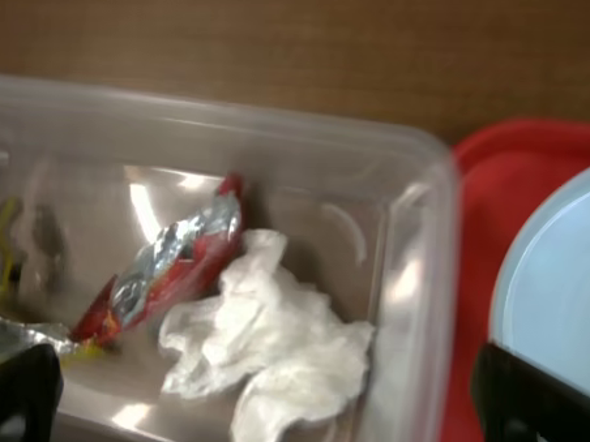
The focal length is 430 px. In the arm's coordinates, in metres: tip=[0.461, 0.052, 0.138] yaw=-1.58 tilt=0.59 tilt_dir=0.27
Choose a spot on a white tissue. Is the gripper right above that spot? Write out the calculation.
White tissue: pixel (264, 331)
Spot straight below the gripper: (309, 308)
Error right in the image ≈ -0.021 m
Error up in the image ≈ -0.011 m
Image right, in the arm's axes = (cos(yaw), sin(yaw)) = (cos(-1.58), sin(-1.58)) = (-0.009, -1.000)
Image up, in the arm's axes = (-sin(yaw), cos(yaw)) = (1.000, -0.009)
Move = error right × image right + error up × image up = -0.021 × (-0.009, -1.000) + (-0.011) × (1.000, -0.009) = (-0.011, 0.021) m
New position = tip + move = (0.461, 0.052) + (-0.011, 0.021) = (0.450, 0.073) m
Distance to move = √((-0.011)² + 0.021²) = 0.024 m
Lined up (within 0.02 m)? 0.024 ≥ 0.02, so no
